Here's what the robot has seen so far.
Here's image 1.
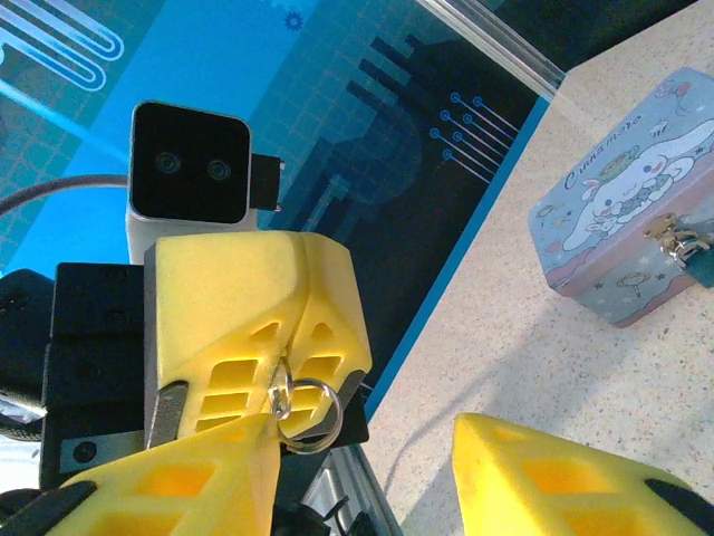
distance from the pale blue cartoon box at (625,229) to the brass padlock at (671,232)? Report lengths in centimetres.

Estimated: 2.8 cm.

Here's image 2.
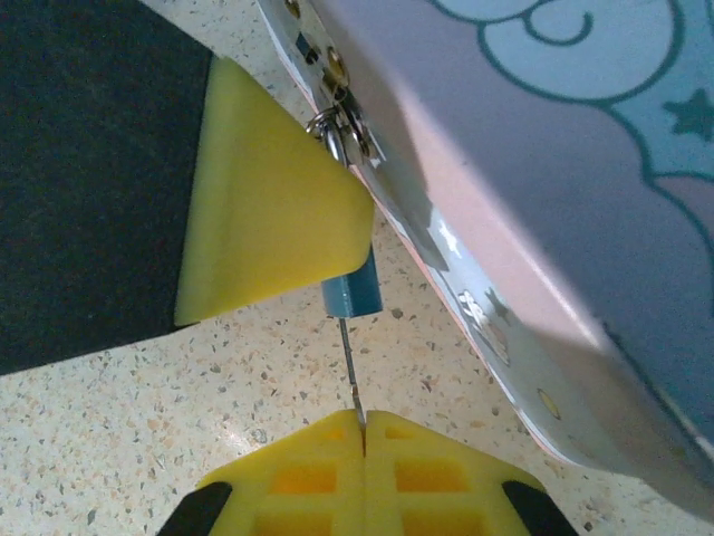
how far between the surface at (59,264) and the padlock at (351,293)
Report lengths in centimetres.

Just about 4.9 cm.

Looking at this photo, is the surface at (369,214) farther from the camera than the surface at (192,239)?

Yes.

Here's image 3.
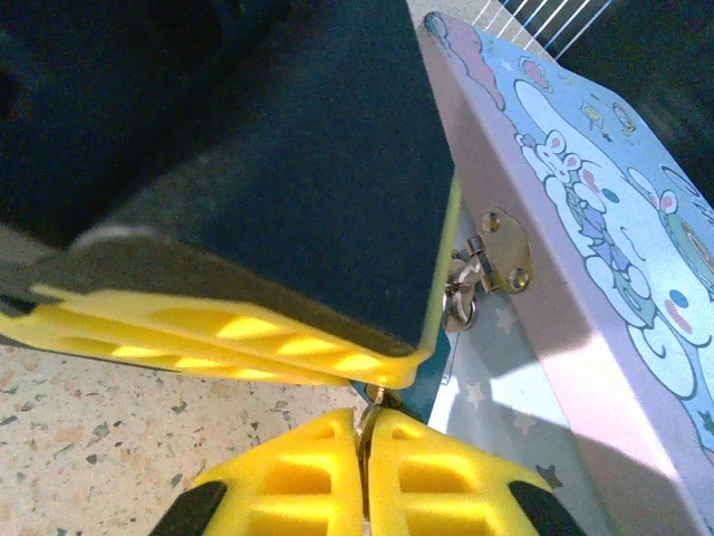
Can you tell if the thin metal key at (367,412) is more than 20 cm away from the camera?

No.

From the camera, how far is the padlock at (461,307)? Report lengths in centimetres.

10.9 cm, roughly.

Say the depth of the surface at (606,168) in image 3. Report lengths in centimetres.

Maybe 13.6 cm.

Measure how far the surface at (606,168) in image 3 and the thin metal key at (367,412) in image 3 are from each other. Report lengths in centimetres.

The distance is about 10.9 cm.

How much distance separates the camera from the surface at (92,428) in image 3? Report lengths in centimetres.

Estimated at 10.0 cm.

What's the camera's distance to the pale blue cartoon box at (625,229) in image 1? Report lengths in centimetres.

31.3 cm, roughly.

